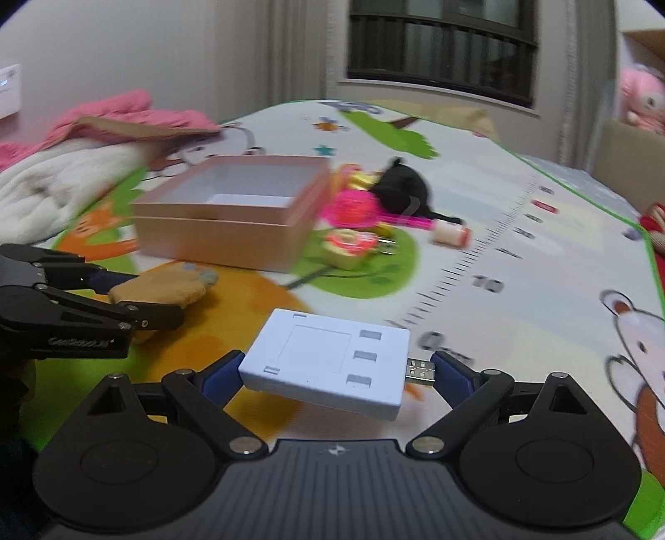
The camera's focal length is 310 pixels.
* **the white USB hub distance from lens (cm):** 12.5
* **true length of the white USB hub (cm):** 6.8
